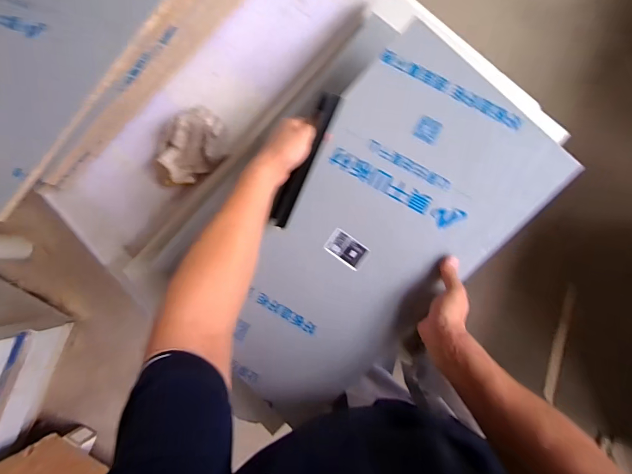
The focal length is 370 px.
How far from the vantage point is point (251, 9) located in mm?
741

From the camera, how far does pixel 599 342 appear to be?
1227 millimetres

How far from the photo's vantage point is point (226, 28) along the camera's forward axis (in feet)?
2.44

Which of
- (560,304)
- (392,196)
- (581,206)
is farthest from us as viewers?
(581,206)

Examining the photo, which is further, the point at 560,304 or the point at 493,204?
the point at 560,304

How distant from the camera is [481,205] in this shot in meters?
0.53

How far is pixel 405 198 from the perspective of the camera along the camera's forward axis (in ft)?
1.79

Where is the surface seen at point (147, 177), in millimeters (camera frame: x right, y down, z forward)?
(-377, -133, 823)

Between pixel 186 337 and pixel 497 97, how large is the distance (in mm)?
509

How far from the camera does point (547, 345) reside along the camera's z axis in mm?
1244

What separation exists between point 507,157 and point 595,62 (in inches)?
45.13

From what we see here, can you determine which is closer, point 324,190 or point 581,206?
point 324,190

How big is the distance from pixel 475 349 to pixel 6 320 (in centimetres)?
159.2

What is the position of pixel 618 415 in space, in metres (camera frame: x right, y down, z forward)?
(0.940, 0.555, 1.125)

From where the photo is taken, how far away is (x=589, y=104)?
52.60 inches

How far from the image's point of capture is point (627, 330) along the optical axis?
1.14 m

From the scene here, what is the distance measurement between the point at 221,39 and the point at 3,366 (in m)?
1.30

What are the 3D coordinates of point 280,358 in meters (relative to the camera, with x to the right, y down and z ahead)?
(-0.057, 0.198, 0.598)

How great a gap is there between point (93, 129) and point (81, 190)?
5.44 inches

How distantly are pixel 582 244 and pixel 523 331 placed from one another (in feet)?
1.28

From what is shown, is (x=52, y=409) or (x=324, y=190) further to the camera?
(x=52, y=409)

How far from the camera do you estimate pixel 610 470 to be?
340 millimetres

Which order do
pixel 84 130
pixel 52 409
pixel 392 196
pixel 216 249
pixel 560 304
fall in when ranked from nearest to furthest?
pixel 216 249 < pixel 392 196 < pixel 84 130 < pixel 560 304 < pixel 52 409
